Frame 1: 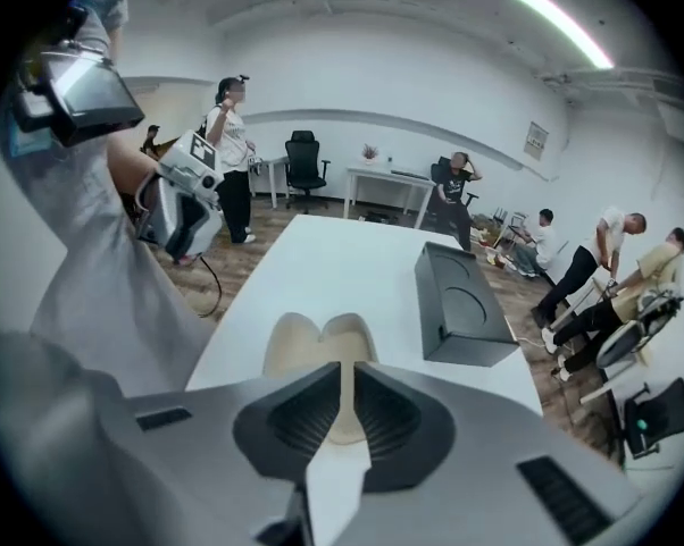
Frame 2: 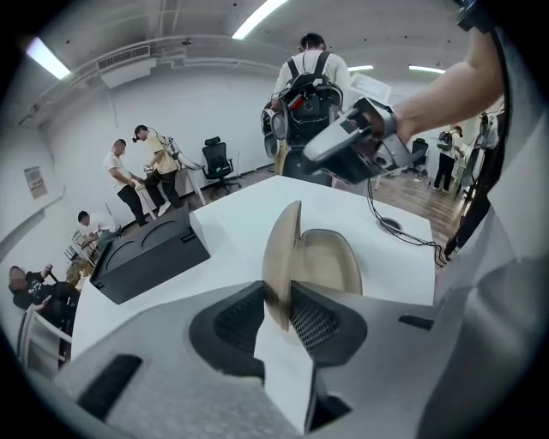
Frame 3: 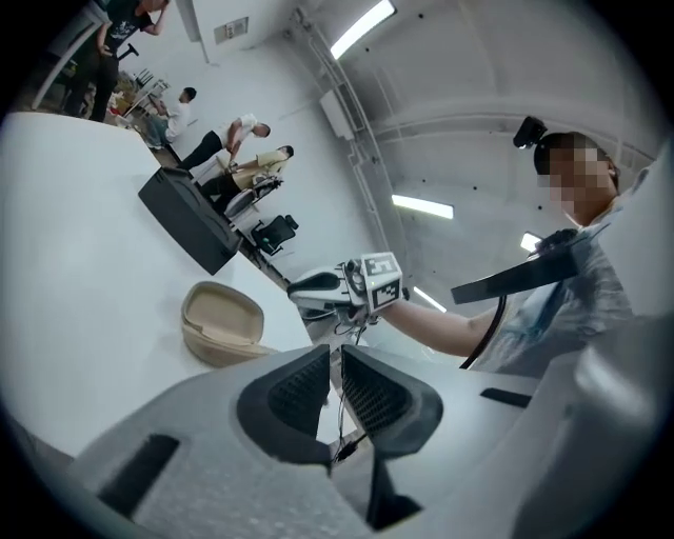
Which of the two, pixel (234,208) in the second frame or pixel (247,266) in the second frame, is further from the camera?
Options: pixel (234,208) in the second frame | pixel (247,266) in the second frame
pixel (234,208) in the second frame
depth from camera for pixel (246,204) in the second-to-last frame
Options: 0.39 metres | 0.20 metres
0.39 metres
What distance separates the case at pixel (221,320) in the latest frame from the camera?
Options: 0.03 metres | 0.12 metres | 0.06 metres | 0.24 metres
0.24 metres
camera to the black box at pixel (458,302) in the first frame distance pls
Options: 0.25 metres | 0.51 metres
0.25 metres
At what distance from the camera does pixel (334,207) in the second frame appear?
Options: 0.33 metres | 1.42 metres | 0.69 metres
0.33 metres
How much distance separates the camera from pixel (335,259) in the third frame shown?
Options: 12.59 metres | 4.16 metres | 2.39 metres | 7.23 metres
4.16 metres
